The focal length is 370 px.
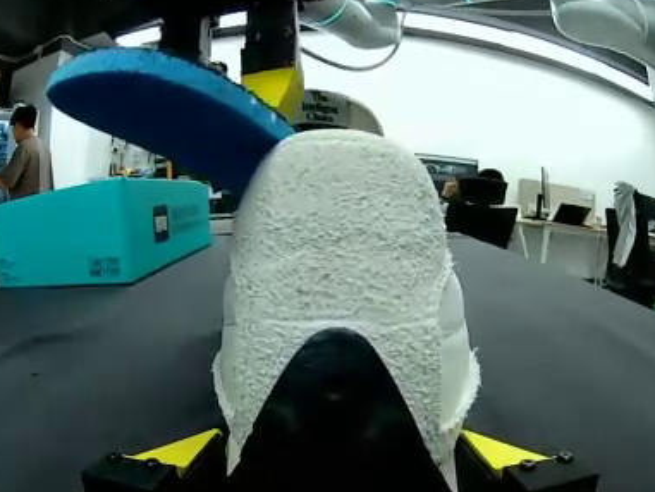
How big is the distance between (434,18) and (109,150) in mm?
3301

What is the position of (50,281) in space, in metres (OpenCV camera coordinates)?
(-0.409, 0.034, 0.421)

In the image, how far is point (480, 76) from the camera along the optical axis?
3026 mm

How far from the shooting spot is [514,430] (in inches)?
5.51

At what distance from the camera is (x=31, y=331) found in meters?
0.254

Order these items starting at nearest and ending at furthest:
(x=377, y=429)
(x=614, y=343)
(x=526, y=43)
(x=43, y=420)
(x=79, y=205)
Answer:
(x=377, y=429) < (x=43, y=420) < (x=614, y=343) < (x=79, y=205) < (x=526, y=43)

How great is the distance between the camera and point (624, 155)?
3057 millimetres

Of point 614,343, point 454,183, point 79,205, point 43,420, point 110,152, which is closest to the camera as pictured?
point 43,420

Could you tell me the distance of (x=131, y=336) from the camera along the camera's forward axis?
0.256 m

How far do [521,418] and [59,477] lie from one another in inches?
8.69

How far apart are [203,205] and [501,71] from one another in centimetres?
343.1

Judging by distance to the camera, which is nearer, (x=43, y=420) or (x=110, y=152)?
(x=43, y=420)

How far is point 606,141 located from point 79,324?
449.0 cm

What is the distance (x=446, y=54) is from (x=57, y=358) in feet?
11.984

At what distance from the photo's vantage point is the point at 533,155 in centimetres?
311.8

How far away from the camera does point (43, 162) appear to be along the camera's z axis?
2506mm

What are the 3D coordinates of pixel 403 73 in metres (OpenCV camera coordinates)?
(0.671, -1.622, 3.053)

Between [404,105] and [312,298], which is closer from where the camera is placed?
[312,298]

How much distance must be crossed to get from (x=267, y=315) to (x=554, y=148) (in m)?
3.937

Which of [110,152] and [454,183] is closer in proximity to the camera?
[454,183]

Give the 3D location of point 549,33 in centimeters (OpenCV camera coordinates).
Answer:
(200.9, -210.6, 252.4)

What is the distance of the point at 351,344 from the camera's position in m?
0.076

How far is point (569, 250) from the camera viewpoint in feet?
10.425
